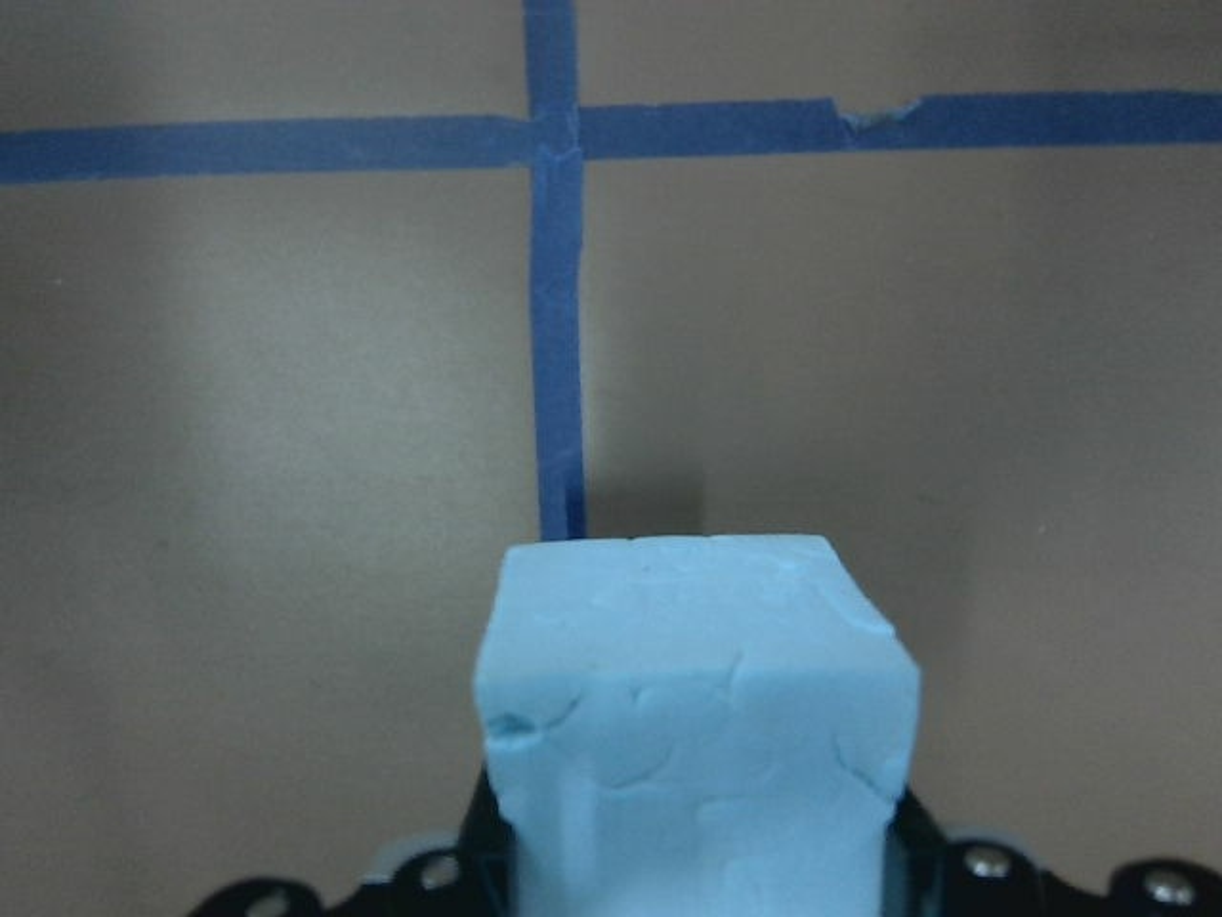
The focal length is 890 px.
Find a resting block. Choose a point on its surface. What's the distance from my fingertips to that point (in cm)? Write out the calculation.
Where the fingertips would meet: pixel (680, 778), depth: about 16.0 cm
Resting block: pixel (697, 705), depth: about 11.6 cm
Ahead = object depth - fingertip depth = 11.6 - 16.0 = -4.4 cm
Right of the fingertips: about -0.1 cm
Down from the fingertips: about -2.5 cm
Distance = sqrt(ahead^2 + right^2 + down^2) = sqrt((-4.4)^2 + (-0.1)^2 + (-2.5)^2) = 5.1 cm
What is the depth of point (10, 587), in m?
0.205
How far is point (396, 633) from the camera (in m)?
0.204
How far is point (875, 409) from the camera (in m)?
0.186
